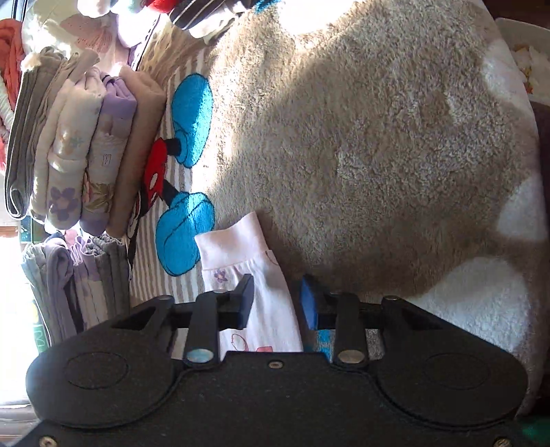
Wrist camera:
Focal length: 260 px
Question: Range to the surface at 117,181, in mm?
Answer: 306 mm

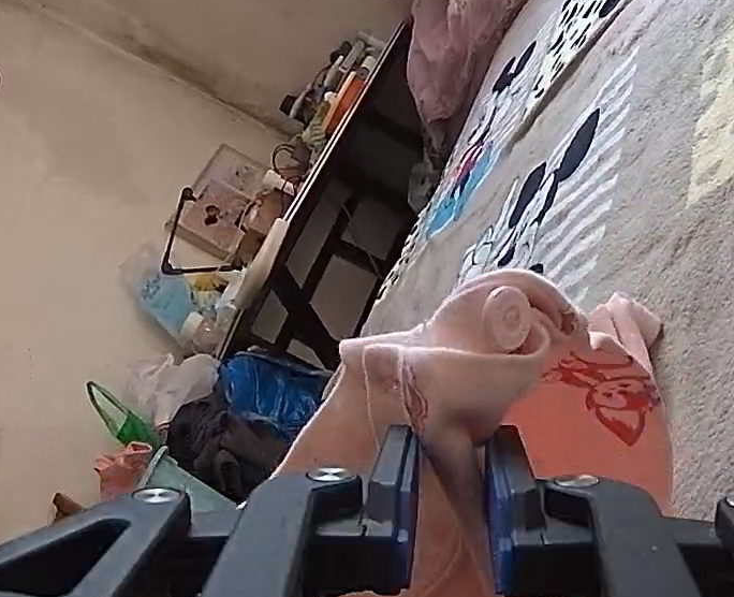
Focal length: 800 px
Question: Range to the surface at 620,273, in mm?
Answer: 372 mm

